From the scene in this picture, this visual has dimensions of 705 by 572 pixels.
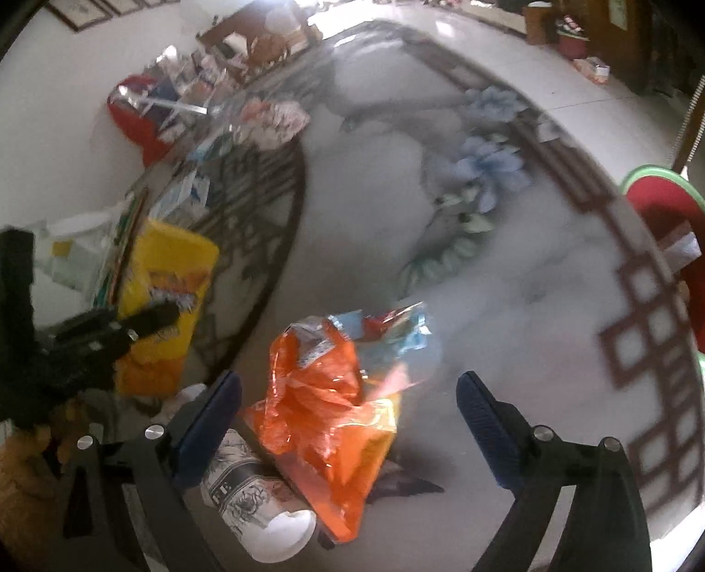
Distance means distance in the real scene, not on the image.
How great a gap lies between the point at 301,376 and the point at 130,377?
0.490ft

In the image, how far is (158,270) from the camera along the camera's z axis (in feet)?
0.487

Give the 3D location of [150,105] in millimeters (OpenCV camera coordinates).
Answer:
(-759, -699, 695)

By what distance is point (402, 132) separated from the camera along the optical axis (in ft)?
0.738

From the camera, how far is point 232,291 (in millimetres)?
236

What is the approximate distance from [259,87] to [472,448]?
0.623m

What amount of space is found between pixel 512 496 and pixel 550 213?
0.572 ft

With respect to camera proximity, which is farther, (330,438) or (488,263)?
(488,263)

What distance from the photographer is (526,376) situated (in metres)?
0.125

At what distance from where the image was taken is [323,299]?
0.636ft

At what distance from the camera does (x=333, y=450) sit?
110 mm

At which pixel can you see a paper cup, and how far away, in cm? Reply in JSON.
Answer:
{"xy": [257, 508], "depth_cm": 11.4}

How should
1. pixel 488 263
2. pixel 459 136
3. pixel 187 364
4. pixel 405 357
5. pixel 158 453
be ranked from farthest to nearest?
pixel 187 364, pixel 459 136, pixel 488 263, pixel 405 357, pixel 158 453

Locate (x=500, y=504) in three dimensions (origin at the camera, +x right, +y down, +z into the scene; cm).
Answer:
(8.2, 11.8, 10.2)

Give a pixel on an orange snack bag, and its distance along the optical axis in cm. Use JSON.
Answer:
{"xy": [326, 402], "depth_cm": 11.2}

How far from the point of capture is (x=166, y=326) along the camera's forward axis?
0.158 metres

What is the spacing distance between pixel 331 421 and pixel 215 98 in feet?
4.683

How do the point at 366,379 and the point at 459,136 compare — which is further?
the point at 459,136

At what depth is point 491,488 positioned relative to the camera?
0.109 meters
